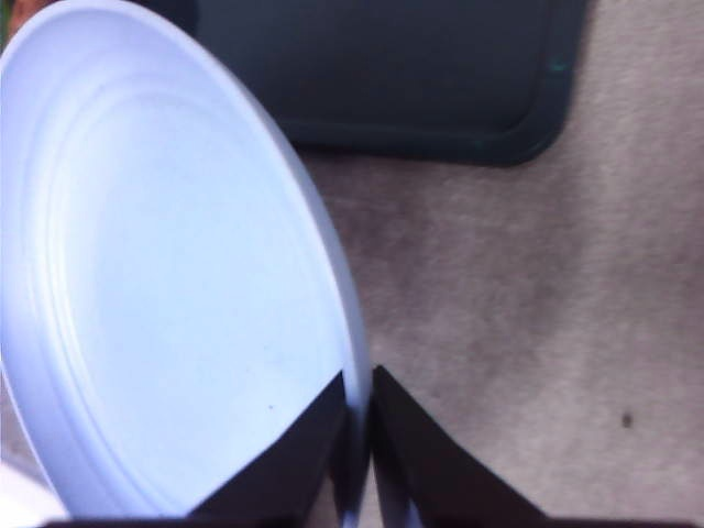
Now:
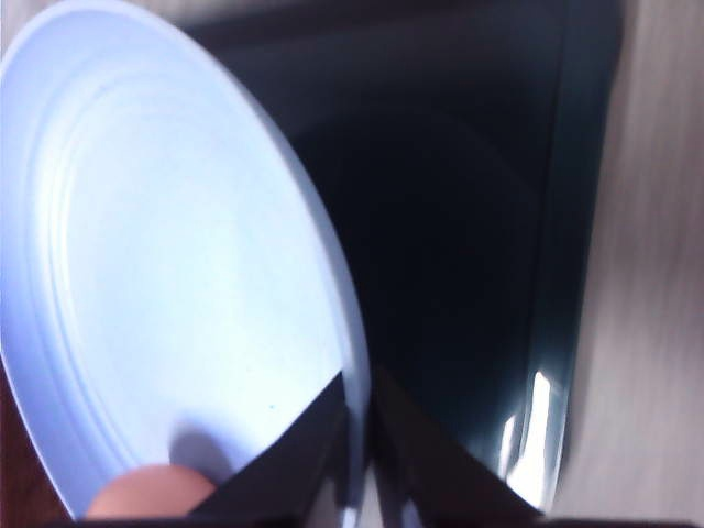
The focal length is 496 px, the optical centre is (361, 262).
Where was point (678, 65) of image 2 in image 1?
out of view
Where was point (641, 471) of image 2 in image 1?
[629, 103]
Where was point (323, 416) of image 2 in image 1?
on the gripper
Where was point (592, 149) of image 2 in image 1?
out of view
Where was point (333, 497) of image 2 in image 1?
on the gripper
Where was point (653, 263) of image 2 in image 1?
out of view
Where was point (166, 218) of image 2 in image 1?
out of view
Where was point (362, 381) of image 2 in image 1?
on the gripper
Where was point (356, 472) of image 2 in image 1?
on the gripper
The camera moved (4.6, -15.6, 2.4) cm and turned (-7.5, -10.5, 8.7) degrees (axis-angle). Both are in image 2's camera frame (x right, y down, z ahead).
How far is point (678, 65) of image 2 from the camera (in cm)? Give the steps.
Match in image 1: out of view, so can't triangulate
Depth by eye ≈ 12.3 cm
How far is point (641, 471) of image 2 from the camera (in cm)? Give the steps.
Match in image 1: (629, 103)
Lens distortion: small
With the camera's turn undone = (629, 103) rotated by (7.5, 10.5, -8.7) degrees = (744, -54)
Parallax in y = -54 − 471 = -525 px
Pixels from centre = -54 − 262 = -316 px
Depth = (focal length × move down − pixels from centre × move ahead) / parallax = (496 × (-15.6) − (-316) × 2.4) / (-525) = (-7737.6 − (-758.4)) / (-525) = -6979.2 / (-525) = 13.3 cm
